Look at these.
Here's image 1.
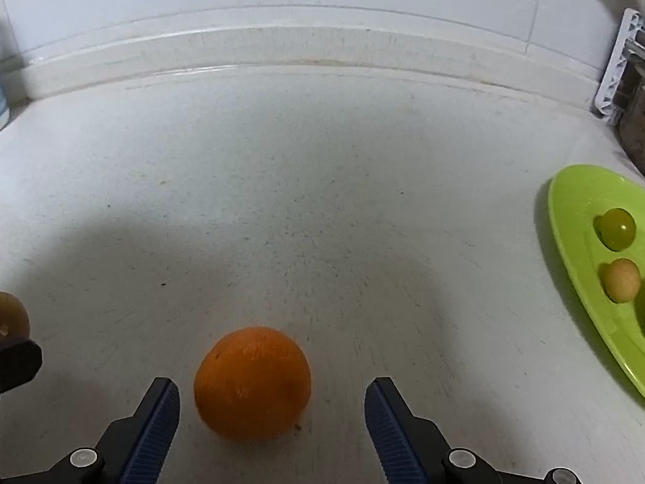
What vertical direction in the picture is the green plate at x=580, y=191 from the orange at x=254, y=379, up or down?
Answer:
up
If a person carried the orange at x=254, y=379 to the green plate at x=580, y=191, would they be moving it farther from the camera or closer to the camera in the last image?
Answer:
farther
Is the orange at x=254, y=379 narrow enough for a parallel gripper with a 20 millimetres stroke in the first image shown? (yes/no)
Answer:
no
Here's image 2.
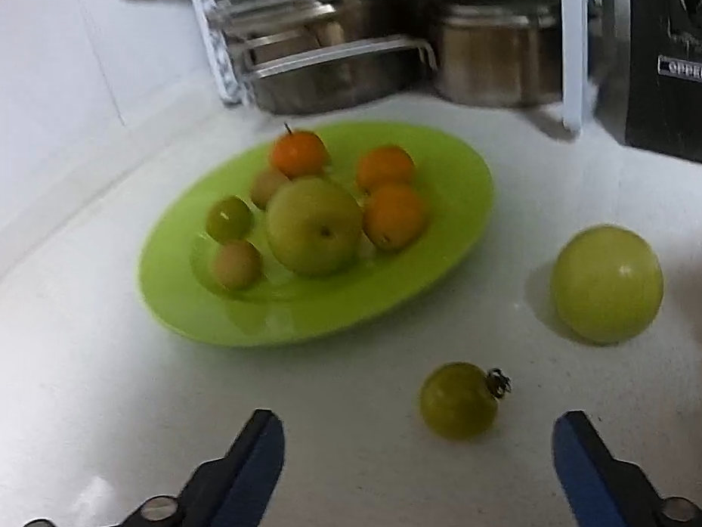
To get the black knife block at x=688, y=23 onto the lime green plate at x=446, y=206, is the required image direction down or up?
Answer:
down
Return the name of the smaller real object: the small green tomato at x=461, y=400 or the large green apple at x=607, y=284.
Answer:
small green tomato
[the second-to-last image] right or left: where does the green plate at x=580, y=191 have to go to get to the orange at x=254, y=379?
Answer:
left
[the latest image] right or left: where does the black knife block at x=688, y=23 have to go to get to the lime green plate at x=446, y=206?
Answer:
left
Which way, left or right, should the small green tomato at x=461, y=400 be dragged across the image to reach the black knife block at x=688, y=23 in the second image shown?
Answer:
right
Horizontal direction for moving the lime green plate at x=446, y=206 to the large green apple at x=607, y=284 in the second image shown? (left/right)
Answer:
right
